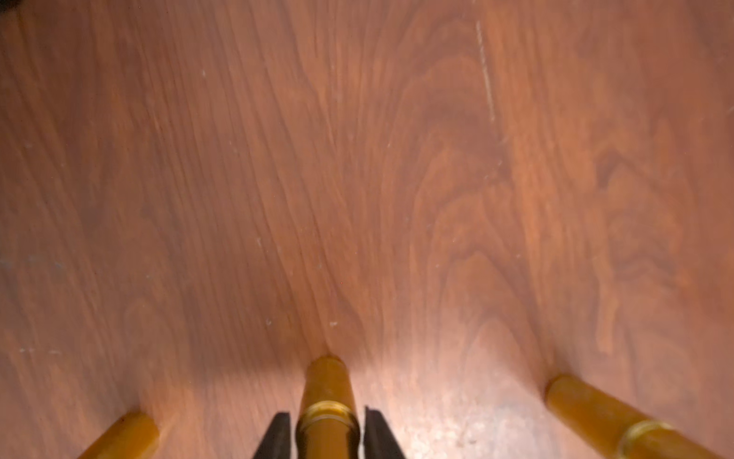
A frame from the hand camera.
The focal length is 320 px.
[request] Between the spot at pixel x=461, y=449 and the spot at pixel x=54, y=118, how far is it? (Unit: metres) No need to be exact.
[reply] 0.21
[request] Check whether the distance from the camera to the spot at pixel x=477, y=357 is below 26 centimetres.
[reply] Yes.
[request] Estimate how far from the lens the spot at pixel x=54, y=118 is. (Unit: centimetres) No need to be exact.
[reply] 11
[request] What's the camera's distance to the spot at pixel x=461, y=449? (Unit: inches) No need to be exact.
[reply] 5
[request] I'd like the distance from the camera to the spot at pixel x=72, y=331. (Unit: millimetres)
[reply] 114
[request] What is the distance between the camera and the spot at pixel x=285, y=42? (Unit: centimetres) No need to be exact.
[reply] 13
